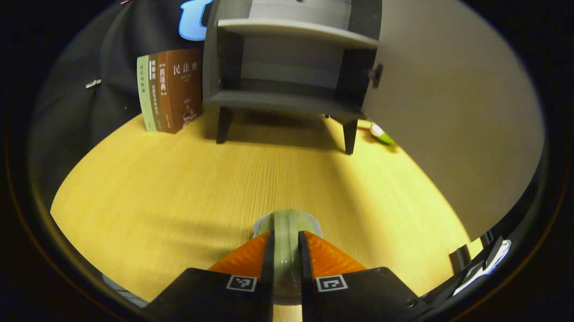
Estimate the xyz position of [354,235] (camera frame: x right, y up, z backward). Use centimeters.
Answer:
(11.4, -14.5, -25.3)

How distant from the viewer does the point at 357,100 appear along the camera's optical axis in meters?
0.397

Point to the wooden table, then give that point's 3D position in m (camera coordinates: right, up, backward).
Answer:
(169,183), at (-0.233, -0.055, -0.285)

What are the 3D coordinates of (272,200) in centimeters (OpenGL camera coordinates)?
(-2.6, -8.0, -29.9)

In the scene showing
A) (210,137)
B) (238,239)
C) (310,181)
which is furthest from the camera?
(210,137)

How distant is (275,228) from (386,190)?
323mm

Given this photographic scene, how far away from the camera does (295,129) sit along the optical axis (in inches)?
21.06

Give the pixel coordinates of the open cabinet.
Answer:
[287,64]

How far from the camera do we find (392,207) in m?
0.312

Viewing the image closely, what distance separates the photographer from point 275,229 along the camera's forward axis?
14.4 centimetres

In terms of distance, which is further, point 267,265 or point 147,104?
point 147,104

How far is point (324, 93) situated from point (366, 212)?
39.5 centimetres

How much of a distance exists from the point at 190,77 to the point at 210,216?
0.468m

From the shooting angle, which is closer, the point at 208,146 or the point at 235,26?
the point at 235,26

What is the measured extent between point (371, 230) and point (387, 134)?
19.9cm

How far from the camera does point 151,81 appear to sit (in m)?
0.311

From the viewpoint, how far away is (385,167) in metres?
0.431

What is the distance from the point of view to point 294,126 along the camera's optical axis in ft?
1.812

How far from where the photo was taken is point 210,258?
18.9 centimetres
